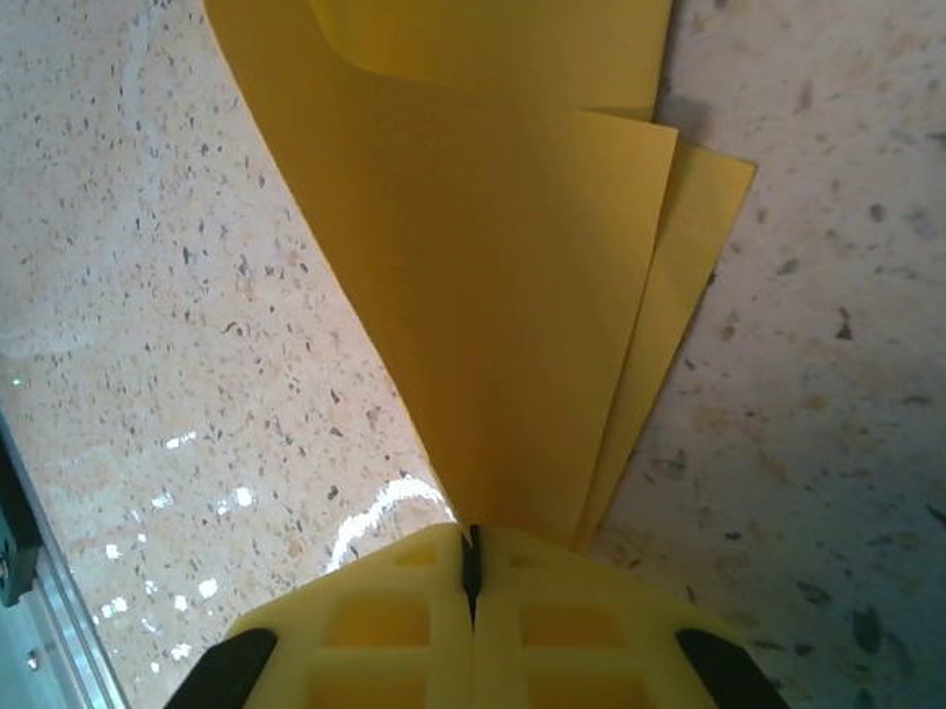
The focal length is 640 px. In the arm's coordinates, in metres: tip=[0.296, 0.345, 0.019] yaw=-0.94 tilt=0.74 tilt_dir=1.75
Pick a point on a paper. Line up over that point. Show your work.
Paper: at (498, 252)
Where the gripper would land: (505, 540)
Error right in the picture ≈ 0.000 m
Error up in the picture ≈ 0.044 m
Picture right, in the arm's axes = (cos(yaw), sin(yaw)) = (cos(-0.94), sin(-0.94)) = (0.590, -0.808)
Picture up, in the arm's axes = (-sin(yaw), cos(yaw)) = (0.808, 0.590)
Move = error right × picture right + error up × picture up = 0.000 × (0.590, -0.808) + 0.044 × (0.808, 0.590) = (0.036, 0.026) m
New position = tip + move = (0.296, 0.345) + (0.036, 0.026) = (0.332, 0.371) m
Length of the move = √(0.036² + 0.026²) = 0.044 m
Lined up already (within 0.02 m)? 0.044 ≥ 0.02, so no
